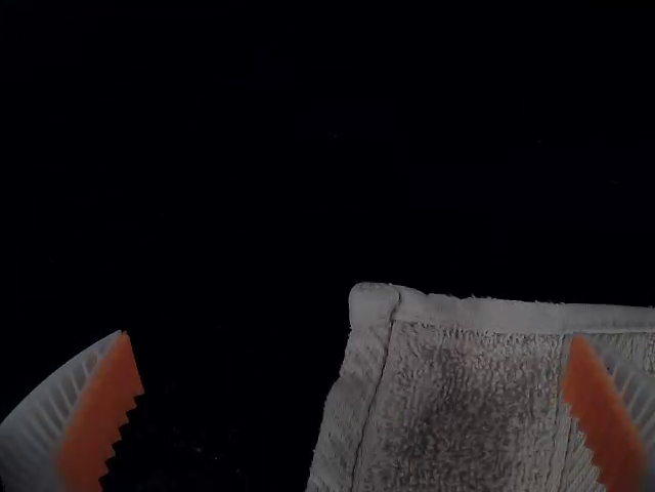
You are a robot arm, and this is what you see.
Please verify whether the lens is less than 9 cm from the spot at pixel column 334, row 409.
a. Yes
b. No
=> b.
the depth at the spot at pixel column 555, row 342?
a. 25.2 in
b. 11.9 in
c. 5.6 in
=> c.
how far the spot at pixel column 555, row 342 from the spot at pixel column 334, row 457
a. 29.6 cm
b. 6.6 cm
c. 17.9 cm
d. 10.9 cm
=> b.
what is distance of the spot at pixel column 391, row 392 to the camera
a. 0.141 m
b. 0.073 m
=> a.
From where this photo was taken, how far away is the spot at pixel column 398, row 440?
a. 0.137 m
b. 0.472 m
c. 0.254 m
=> a.
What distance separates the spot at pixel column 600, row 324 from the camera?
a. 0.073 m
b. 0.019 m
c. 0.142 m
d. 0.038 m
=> c.
